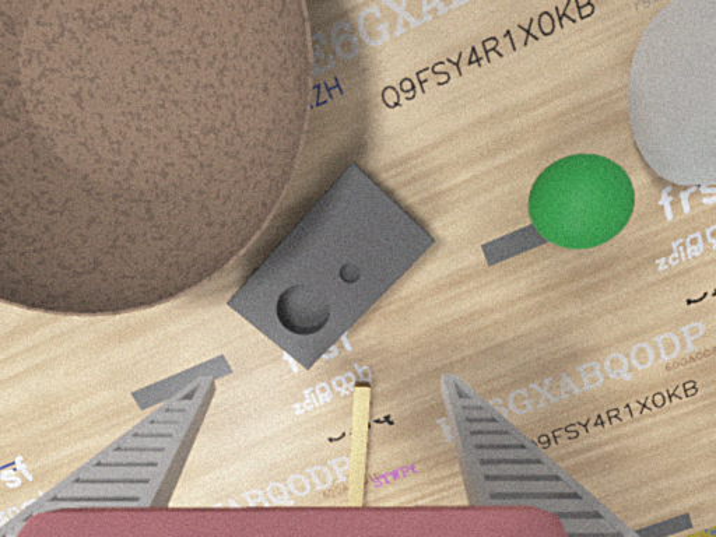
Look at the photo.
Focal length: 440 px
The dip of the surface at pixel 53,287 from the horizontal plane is 66 deg.
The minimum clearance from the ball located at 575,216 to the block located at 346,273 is 4 centimeters.
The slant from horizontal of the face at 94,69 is 0 deg.
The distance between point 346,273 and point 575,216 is 10 centimeters.
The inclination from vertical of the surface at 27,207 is 48 deg.
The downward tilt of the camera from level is 75 deg.
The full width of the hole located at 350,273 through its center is 1 centimeter.
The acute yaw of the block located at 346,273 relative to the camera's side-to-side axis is 47 deg.
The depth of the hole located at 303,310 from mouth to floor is 1 centimeter.
